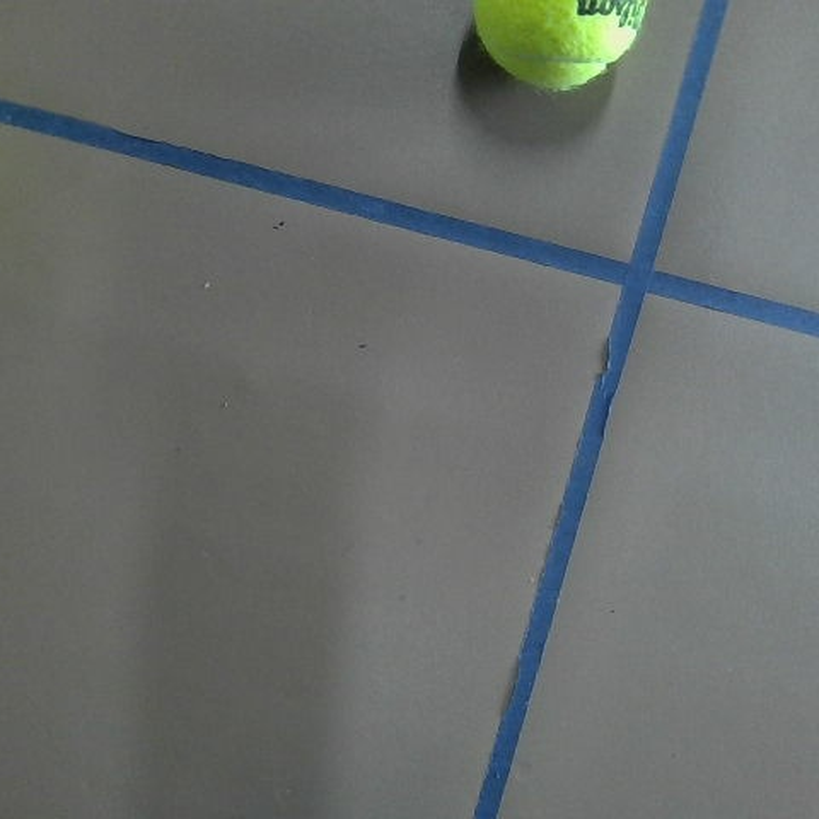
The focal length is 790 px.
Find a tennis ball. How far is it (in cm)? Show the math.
Location: (555, 43)
Edges: (485, 45), (630, 45)
Apparent span = 630 - 485 = 145 px
Actual span ~ 5.6 cm
Distance = focal length * actual span / apparent span = 790 * 5.6 / 145 = 30.5 cm
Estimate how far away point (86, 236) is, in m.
0.353
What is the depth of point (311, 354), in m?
0.353
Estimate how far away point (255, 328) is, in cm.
35.3
